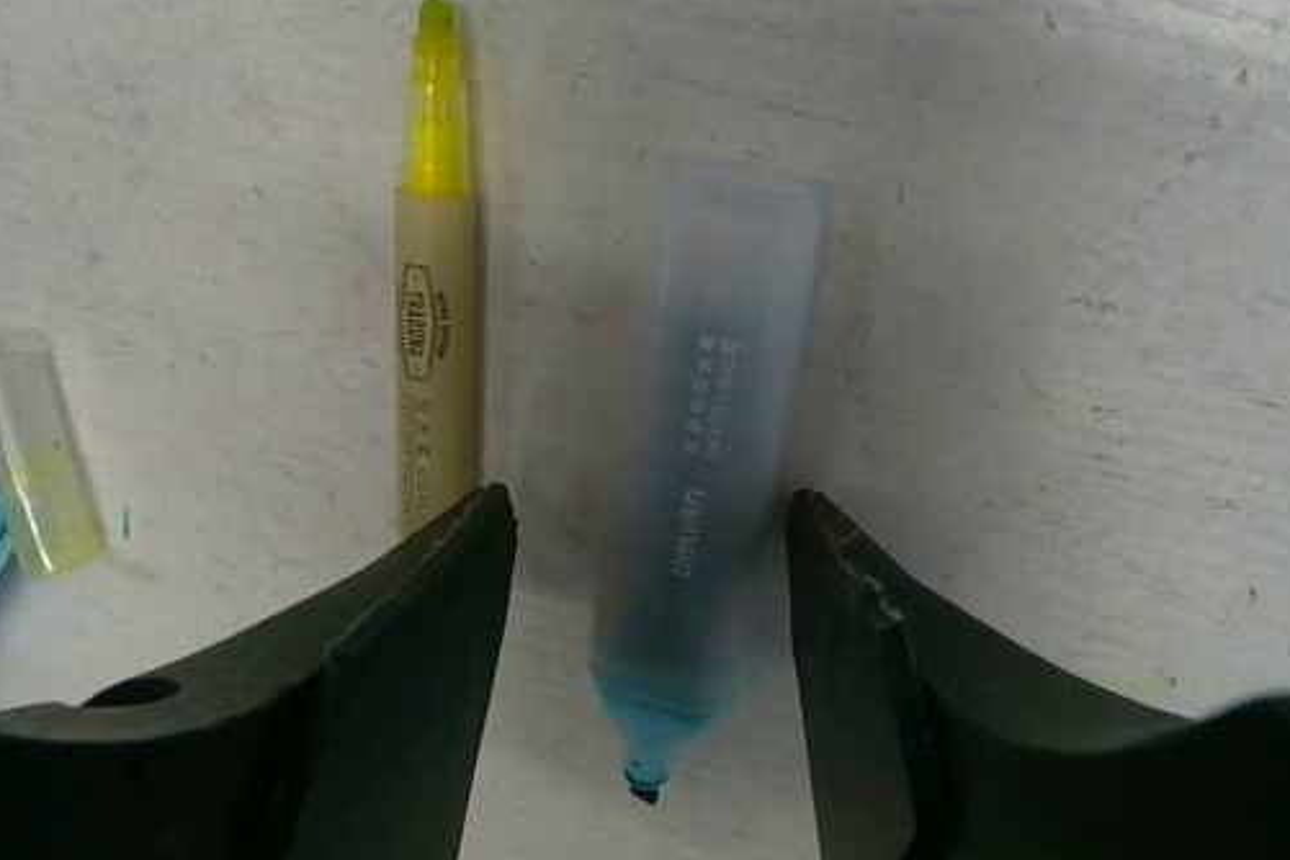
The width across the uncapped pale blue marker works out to 2.2 cm.
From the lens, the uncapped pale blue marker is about 13.5 cm away.
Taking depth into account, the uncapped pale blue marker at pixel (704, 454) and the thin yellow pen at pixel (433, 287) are 4.4 cm apart.
